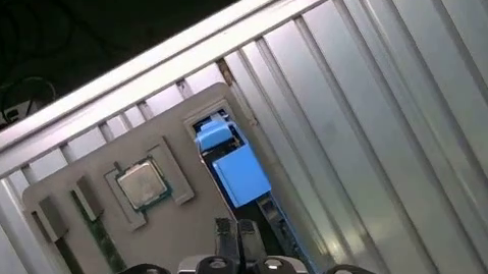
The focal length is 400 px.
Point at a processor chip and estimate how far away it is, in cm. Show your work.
Position in the image: (143, 183)
Edges: (132, 167), (153, 203)
Span in pixels = sqrt((153 - 132)^2 + (203 - 167)^2) = 42 px
Physical span ≈ 3.6 cm
Distance = focal length * physical span / span in pixels = 400 * 3.6 / 42 = 34.3 cm
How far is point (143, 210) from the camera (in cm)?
34.7
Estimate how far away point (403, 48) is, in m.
0.363
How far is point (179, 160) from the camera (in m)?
0.350
